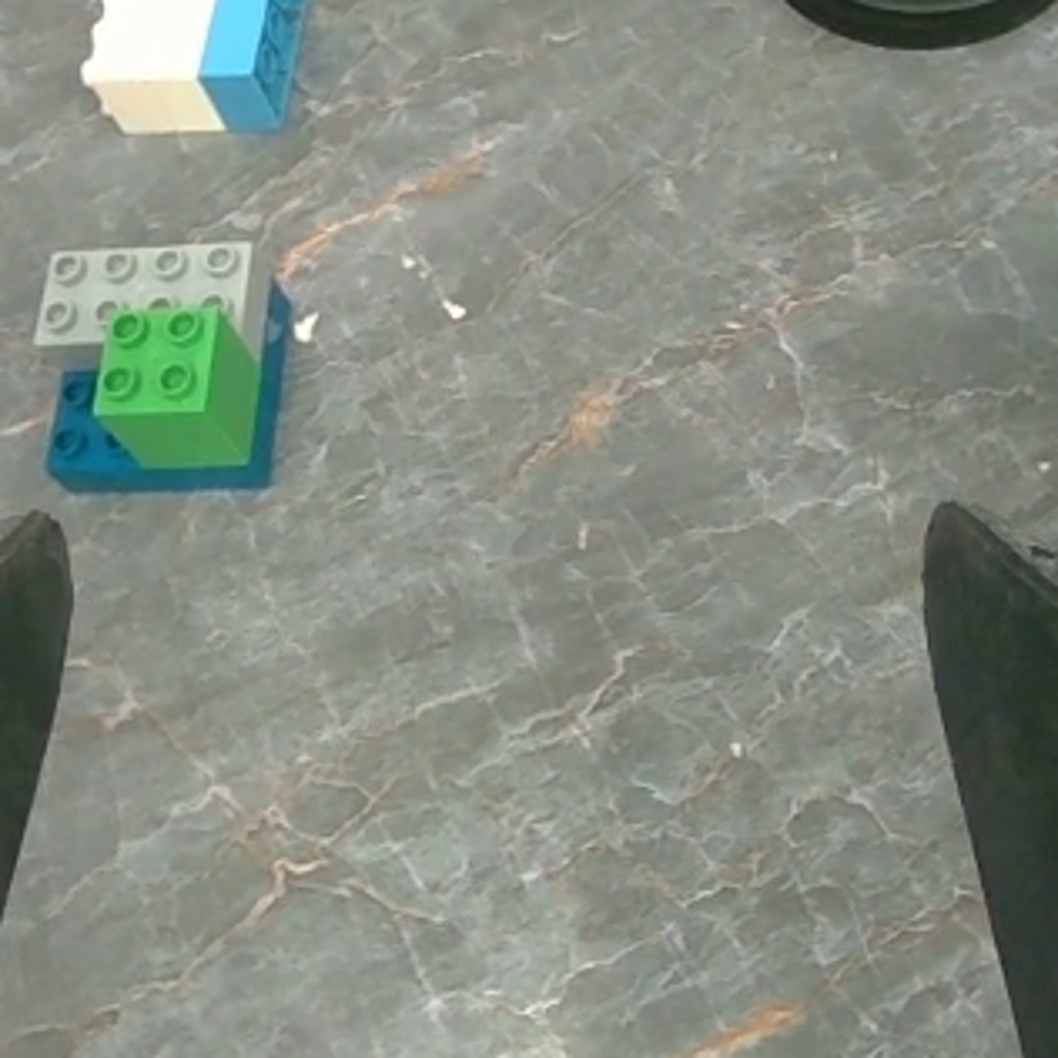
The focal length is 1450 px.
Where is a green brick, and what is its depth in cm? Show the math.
Pixel: (179, 376)
Endpoints: (98, 388), (259, 388)
Size in the image = 259 − 98 = 161 px
Actual size ≈ 4.6 cm
Distance from the camera = focal length × actual size / size in the image = 1450 × 4.6 / 161 = 41.4 cm
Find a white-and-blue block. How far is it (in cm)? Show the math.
Pixel: (199, 25)
Endpoints: (95, 28), (299, 28)
Size in the image = 299 − 95 = 204 px
Actual size ≈ 6.8 cm
Distance from the camera = focal length × actual size / size in the image = 1450 × 6.8 / 204 = 48.3 cm
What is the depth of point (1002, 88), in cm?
45.5
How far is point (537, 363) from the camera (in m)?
0.438
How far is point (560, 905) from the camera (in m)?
0.369
